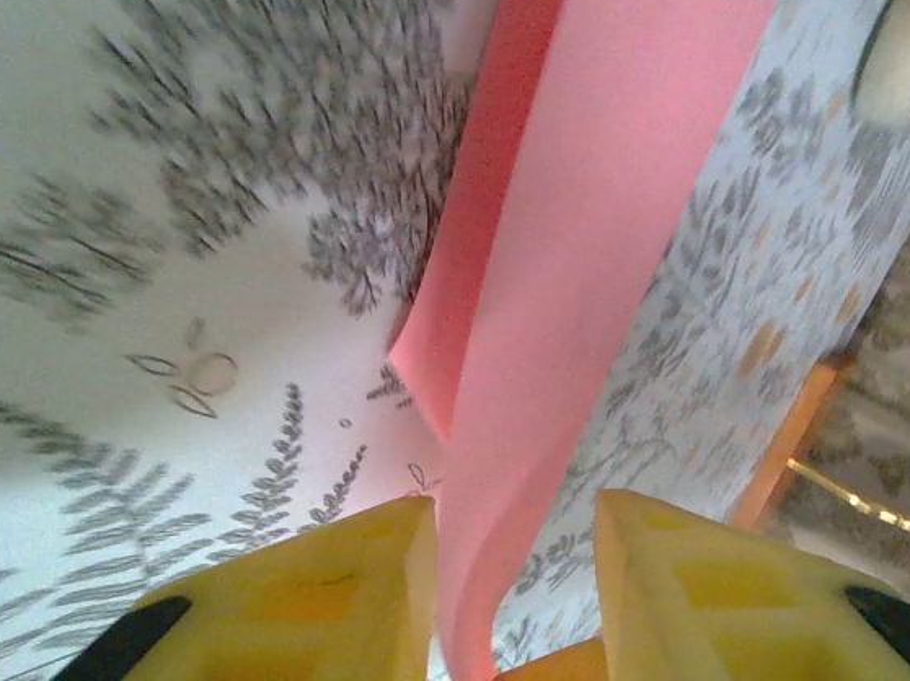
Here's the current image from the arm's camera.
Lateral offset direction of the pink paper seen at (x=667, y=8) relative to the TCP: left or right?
Right, that's it.
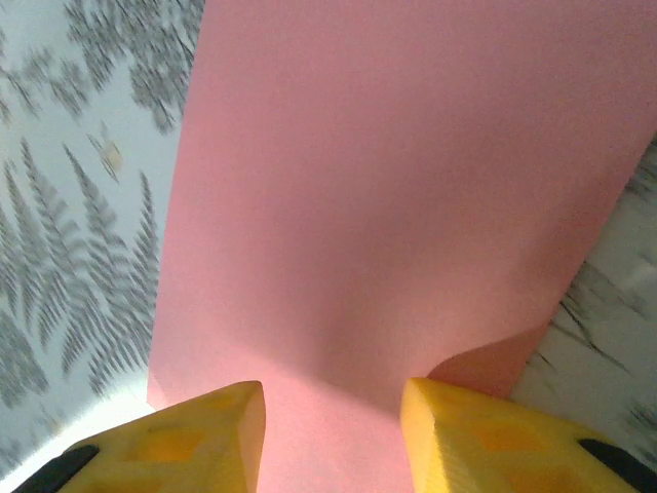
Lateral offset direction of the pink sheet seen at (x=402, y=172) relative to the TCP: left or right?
Right, that's it.
